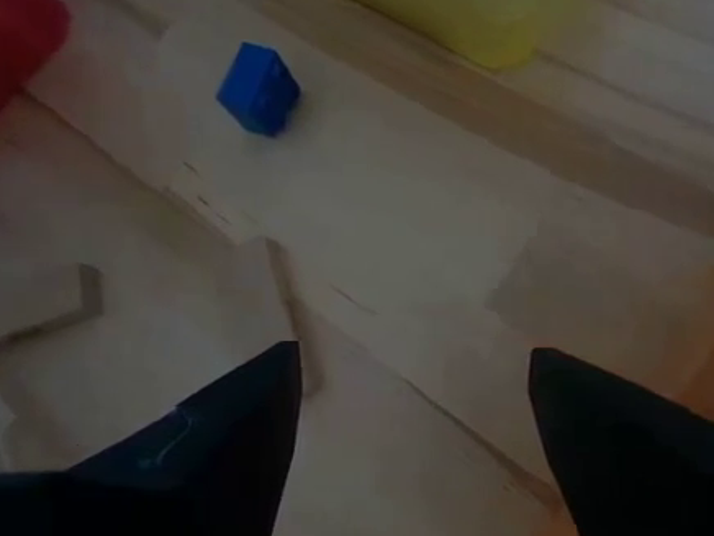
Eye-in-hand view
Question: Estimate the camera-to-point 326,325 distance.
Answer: 24.8cm

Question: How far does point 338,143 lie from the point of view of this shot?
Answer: 26.9cm

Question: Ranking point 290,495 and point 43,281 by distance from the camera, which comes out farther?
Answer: point 43,281

